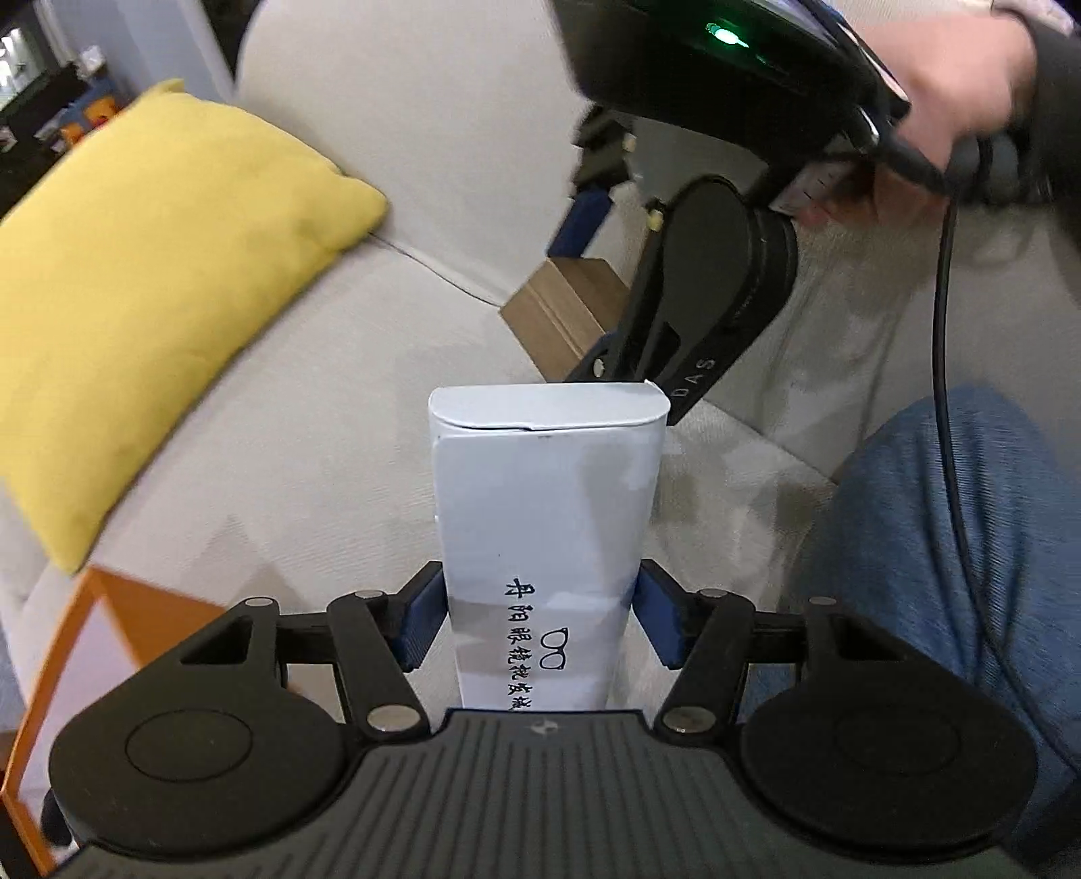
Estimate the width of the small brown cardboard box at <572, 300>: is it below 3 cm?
no
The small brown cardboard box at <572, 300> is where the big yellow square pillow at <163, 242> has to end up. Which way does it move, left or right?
right
